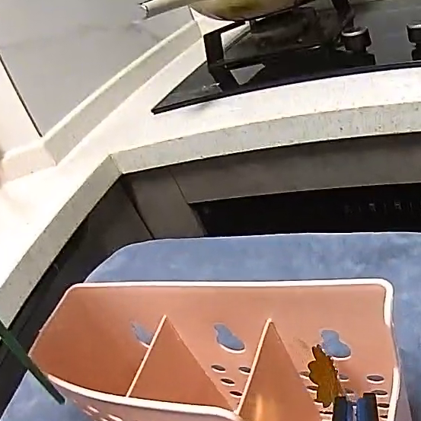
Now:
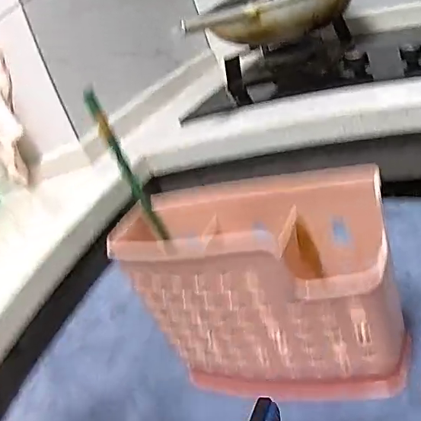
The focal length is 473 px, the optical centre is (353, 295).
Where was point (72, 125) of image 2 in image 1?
[32, 119]
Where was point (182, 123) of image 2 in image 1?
[154, 115]
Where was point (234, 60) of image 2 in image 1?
[214, 36]
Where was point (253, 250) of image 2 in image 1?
[206, 413]
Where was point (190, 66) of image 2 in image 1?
[171, 40]
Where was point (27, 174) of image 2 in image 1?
out of view
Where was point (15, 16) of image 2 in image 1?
out of view
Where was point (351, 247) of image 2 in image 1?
[347, 365]
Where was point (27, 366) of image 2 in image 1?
out of view
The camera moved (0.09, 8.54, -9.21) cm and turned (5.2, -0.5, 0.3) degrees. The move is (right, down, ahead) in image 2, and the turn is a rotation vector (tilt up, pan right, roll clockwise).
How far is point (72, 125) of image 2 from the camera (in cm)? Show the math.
In image 1: (32, 119)
Lens distortion: too large to triangulate
Depth ≈ 71.5 cm
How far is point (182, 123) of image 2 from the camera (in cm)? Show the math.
In image 1: (154, 115)
Lens distortion: too large to triangulate
Depth ≈ 78.3 cm
